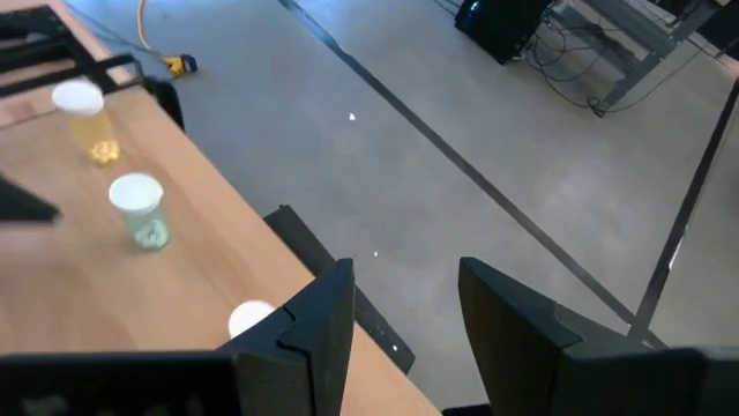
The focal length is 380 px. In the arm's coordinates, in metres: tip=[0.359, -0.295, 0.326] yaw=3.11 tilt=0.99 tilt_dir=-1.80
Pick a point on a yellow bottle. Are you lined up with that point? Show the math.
Yellow bottle: pixel (77, 98)
Where the gripper would land if it went straight down: (315, 382)
Error right in the picture ≈ -0.182 m
Error up in the picture ≈ 0.149 m
Picture right, in the arm's axes = (cos(yaw), sin(yaw)) = (cos(3.11), sin(3.11)) = (-1.000, 0.032)
Picture up, in the arm's axes = (-sin(yaw), cos(yaw)) = (-0.032, -1.000)
Move = error right × picture right + error up × picture up = -0.182 × (-1.000, 0.032) + 0.149 × (-0.032, -1.000) = (0.177, -0.155) m
New position = tip + move = (0.359, -0.295) + (0.177, -0.155) = (0.536, -0.450) m
Length of the move = √(0.177² + (-0.155)²) = 0.235 m
Lined up (within 0.02 m)? 0.235 ≥ 0.02, so no
